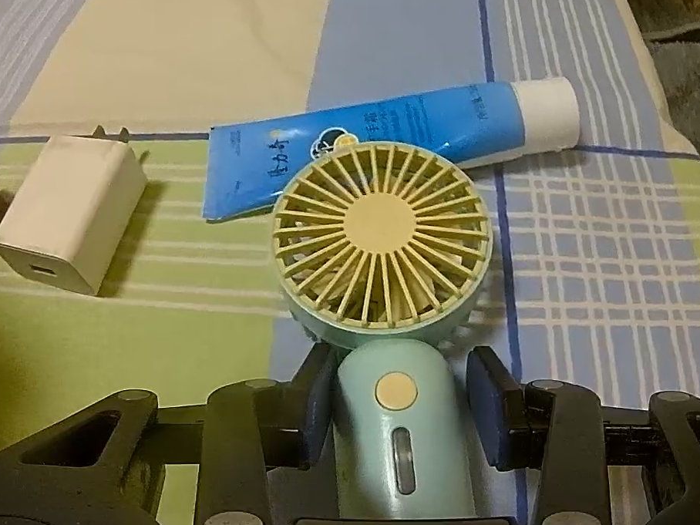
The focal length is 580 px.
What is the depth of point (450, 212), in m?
0.149
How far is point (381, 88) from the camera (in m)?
0.237
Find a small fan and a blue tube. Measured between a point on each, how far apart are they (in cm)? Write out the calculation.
Small fan: pixel (379, 236), depth ≈ 14.4 cm
Blue tube: pixel (465, 125), depth ≈ 20.0 cm
Gap in the image plane ≈ 4.7 cm
Depth gap = 20.0 − 14.4 = 5.6 cm
Total distance = √(gap in the image plane² + depth gap²) = √(4.7² + 5.6²) = 7.3 cm
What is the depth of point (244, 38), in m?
0.254
